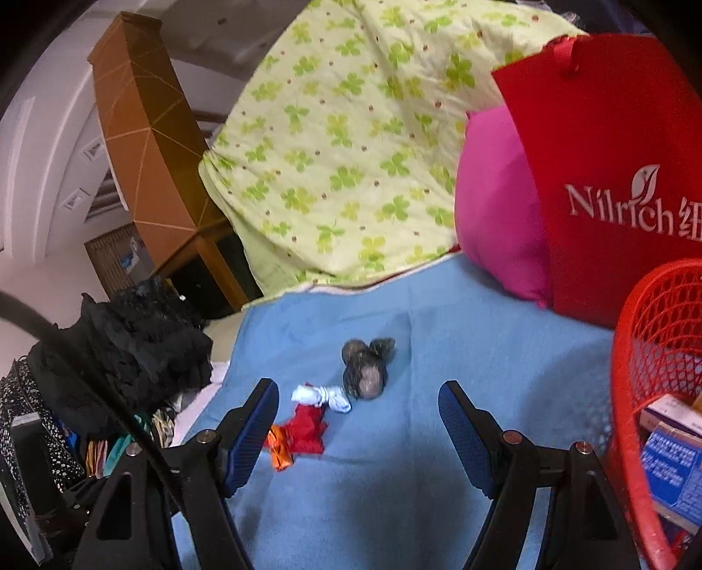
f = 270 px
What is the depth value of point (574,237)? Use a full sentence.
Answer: In this image, the depth of point (574,237) is roughly 21.4 cm.
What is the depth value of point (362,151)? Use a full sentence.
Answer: In this image, the depth of point (362,151) is roughly 84.2 cm.
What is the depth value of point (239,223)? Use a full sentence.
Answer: In this image, the depth of point (239,223) is roughly 103.6 cm.
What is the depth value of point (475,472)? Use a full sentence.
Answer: In this image, the depth of point (475,472) is roughly 7.1 cm.
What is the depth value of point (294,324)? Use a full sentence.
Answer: In this image, the depth of point (294,324) is roughly 68.3 cm.
